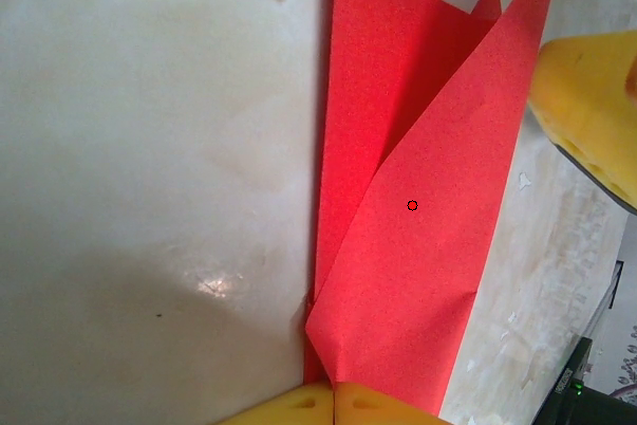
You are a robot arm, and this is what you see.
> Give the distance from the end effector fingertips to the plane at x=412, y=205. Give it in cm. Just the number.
4.9
